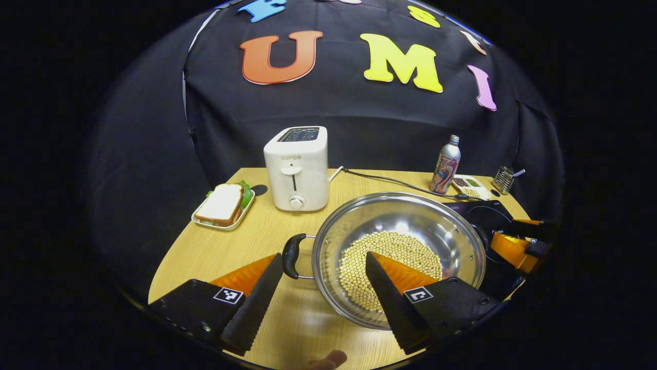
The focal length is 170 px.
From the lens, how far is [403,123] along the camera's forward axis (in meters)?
0.526

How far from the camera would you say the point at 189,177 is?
448mm

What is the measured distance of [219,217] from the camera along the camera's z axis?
0.865ft

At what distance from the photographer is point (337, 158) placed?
59.8 centimetres

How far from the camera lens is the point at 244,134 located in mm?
510

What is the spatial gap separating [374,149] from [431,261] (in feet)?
1.588

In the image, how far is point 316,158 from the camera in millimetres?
271

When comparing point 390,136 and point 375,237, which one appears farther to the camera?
point 390,136

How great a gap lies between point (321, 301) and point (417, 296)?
15.9cm

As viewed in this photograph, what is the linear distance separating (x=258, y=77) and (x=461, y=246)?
0.750 metres

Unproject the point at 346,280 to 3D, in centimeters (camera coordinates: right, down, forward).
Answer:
(2.5, 13.8, 18.7)

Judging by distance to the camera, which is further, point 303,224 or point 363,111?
point 363,111

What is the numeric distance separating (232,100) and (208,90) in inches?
5.31

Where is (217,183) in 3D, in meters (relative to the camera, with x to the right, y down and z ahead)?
(-0.464, -0.024, 0.579)

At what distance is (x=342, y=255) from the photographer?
221 mm

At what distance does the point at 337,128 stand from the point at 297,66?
0.999 ft

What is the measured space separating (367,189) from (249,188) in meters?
0.290

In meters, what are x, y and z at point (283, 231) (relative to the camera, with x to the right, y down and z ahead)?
(-0.082, 0.089, 0.284)

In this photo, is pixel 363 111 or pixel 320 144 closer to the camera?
pixel 320 144

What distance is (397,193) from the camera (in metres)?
0.271

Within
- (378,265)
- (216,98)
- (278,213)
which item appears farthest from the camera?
(216,98)

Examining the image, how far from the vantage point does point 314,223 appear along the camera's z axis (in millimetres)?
304

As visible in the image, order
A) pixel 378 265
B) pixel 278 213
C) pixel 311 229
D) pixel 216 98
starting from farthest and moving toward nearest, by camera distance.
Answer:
pixel 216 98 → pixel 278 213 → pixel 311 229 → pixel 378 265
